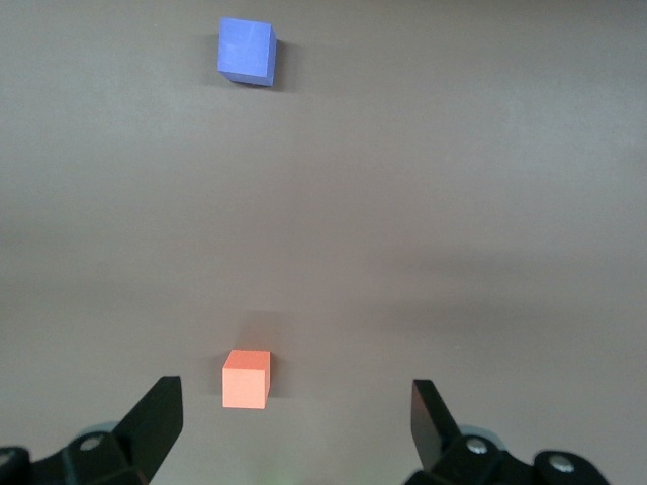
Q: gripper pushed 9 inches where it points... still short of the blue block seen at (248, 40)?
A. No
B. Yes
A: B
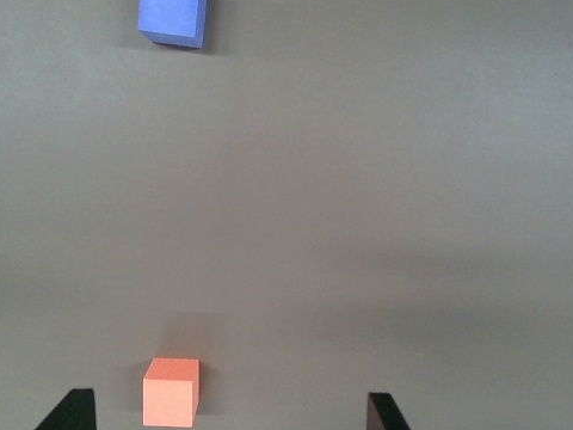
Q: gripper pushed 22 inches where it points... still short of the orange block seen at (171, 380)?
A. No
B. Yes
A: A
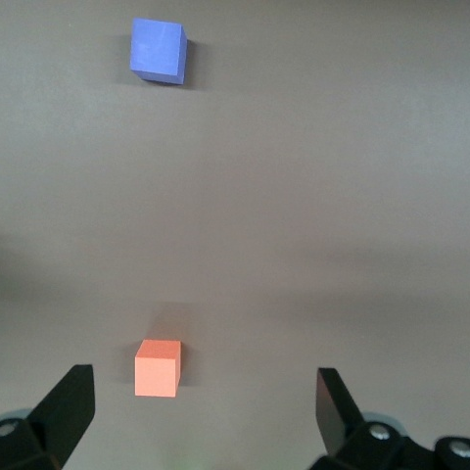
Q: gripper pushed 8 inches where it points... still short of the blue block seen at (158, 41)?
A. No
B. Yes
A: B
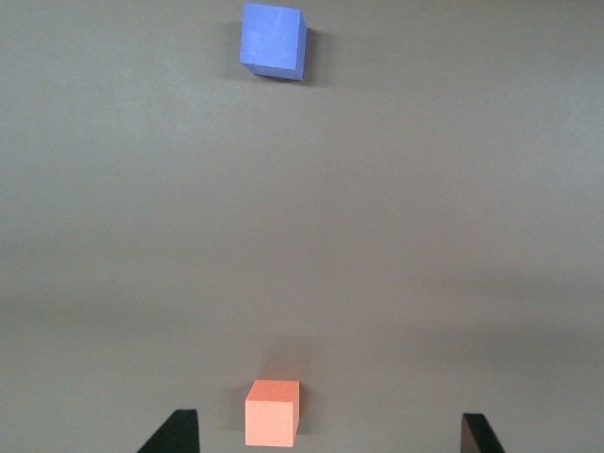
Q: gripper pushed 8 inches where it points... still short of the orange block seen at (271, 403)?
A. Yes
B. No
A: A
